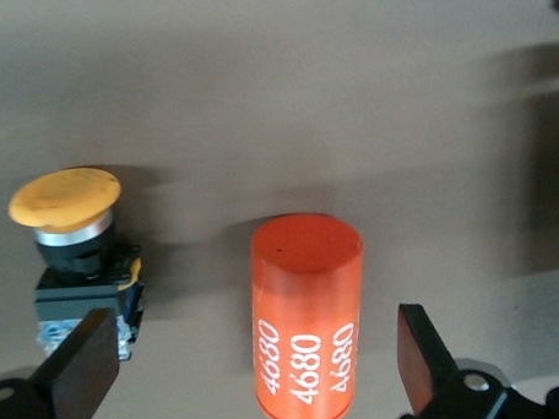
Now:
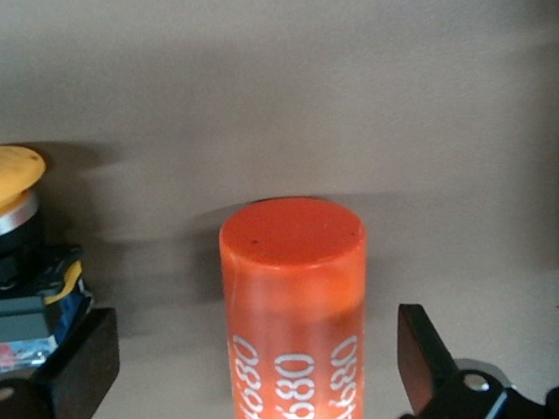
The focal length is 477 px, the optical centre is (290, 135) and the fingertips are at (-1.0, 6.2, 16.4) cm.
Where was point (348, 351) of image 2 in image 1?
[346, 334]
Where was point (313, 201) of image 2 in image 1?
[323, 218]
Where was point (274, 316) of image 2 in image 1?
[291, 306]
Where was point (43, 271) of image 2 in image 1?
[114, 265]
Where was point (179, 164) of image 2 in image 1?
[219, 185]
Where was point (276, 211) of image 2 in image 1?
[295, 225]
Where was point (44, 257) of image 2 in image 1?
[113, 254]
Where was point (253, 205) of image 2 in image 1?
[276, 219]
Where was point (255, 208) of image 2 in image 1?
[278, 223]
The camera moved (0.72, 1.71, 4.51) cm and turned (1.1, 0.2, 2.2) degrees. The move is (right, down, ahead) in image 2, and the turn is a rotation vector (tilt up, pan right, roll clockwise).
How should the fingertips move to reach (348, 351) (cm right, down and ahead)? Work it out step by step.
In image 1: (346, 334)
Lens distortion: small
With the camera's turn undone = (346, 334) rotated by (-1.1, -0.2, -2.2) degrees = (353, 342)
Shift in y = 342 - 351 = -9 px, too small to triangulate
Depth by eye ≈ 14.5 cm
Right of the camera = (x - centre x) × depth / focal length = (348 - 290) × 14.5 / 477 = 1.8 cm
Down from the camera = (y - centre y) × depth / focal length = (351 - 135) × 14.5 / 477 = 6.6 cm
From the fingertips = (right, down, depth) - fingertips = (1.8, 6.6, 14.5) - (-1.0, 6.2, 16.4) = (2.8, 0.4, -1.9) cm
Between the fingers? maybe
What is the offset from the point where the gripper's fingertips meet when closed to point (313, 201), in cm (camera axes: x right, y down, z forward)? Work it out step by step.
In image 1: (323, 218)
Lens distortion: small
With the camera's turn undone = (323, 218) rotated by (-1.1, -0.2, -2.2) degrees = (325, 226)
Shift in y = 226 - 201 = 25 px
Pixels from centre = 226 - 135 = 91 px
Depth = (focal length × move down - pixels from centre × move ahead) / shift = (477 × 1.71 - 91 × 4.51) / 25 = (815.67 - 410.41) / 25 = 405.26 / 25 = 16.2 cm
Right of the camera = (x - centre x) × depth / focal length = (313 - 290) × 16.2 / 477 = 0.8 cm
Down from the camera = (y - centre y) × depth / focal length = (201 - 135) × 16.2 / 477 = 2.2 cm
From the fingertips = (right, down, depth) - fingertips = (0.8, 2.2, 16.2) - (-1.0, 6.2, 16.4) = (1.8, -4.0, -0.2) cm
Between the fingers? no
